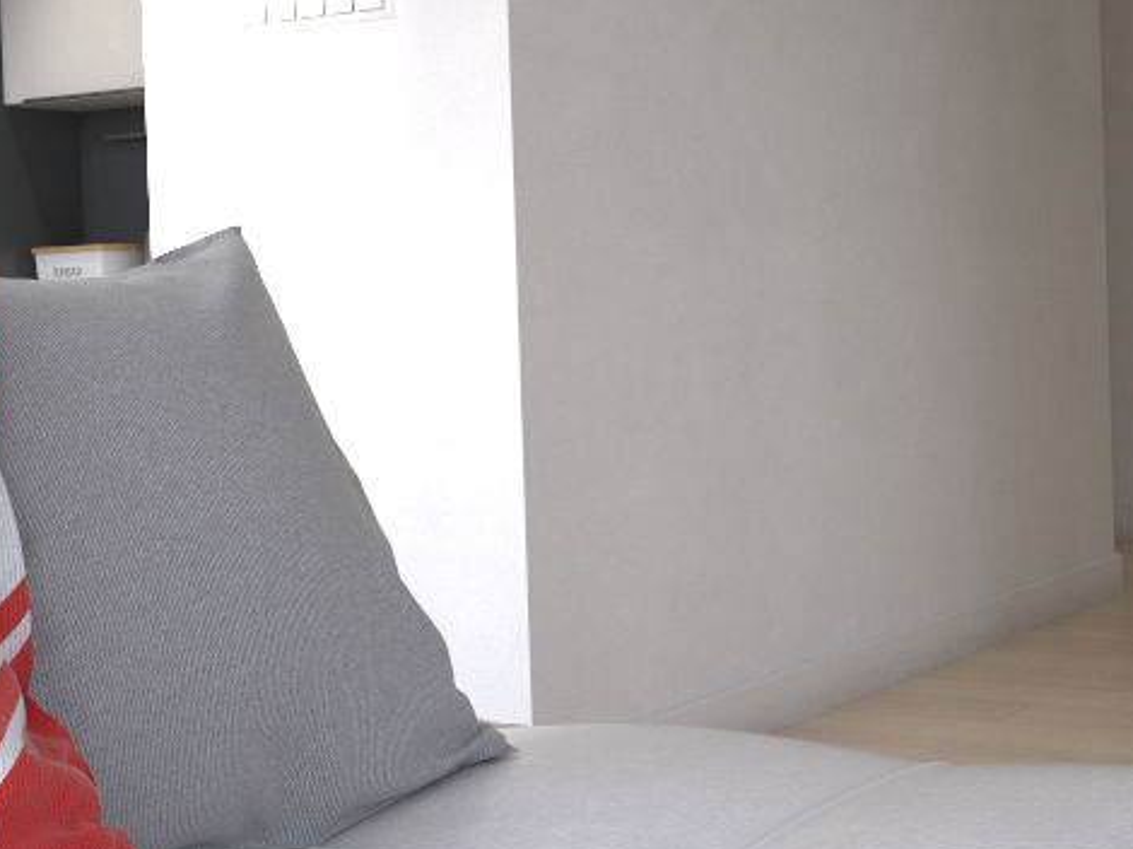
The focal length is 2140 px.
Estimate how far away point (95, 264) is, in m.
6.755
